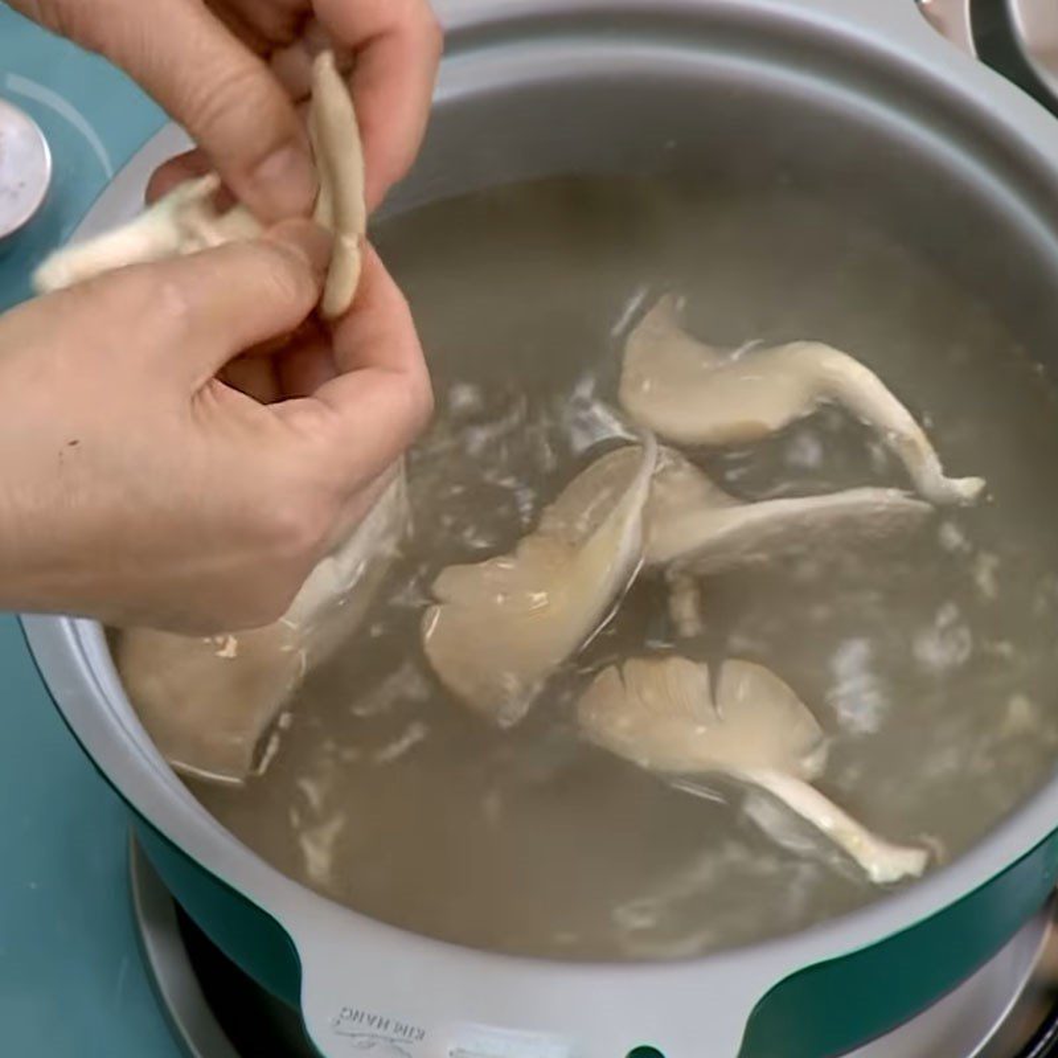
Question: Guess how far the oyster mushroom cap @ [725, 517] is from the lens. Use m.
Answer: 0.485 meters.

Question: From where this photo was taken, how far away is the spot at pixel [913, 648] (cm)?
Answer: 48.0 centimeters.

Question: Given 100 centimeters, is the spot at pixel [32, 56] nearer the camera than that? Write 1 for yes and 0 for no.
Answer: 1

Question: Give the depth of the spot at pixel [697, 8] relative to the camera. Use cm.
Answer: 50.1 centimeters.

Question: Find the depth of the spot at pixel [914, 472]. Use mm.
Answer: 501 millimeters.

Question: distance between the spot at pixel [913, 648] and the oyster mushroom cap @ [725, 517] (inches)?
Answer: 1.9 inches.

